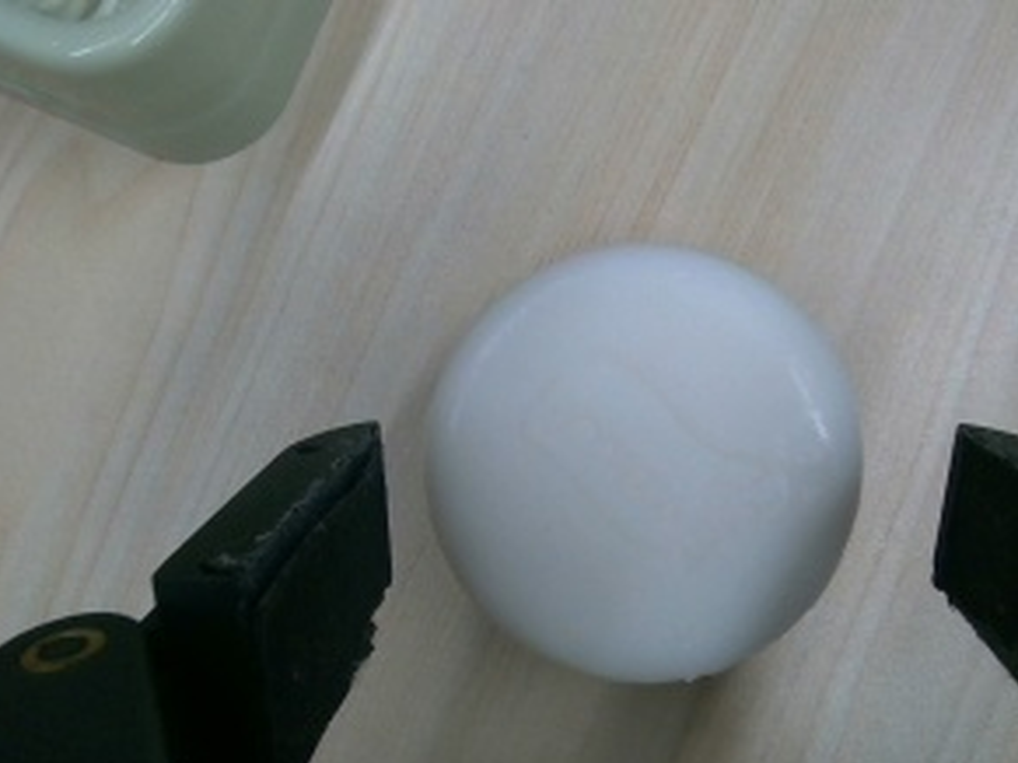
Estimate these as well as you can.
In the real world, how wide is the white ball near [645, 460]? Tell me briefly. Around 2.5 inches across.
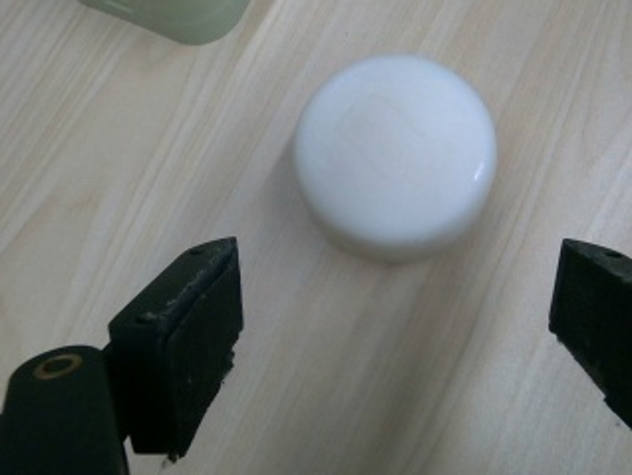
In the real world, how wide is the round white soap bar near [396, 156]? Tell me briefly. Around 2.5 inches across.
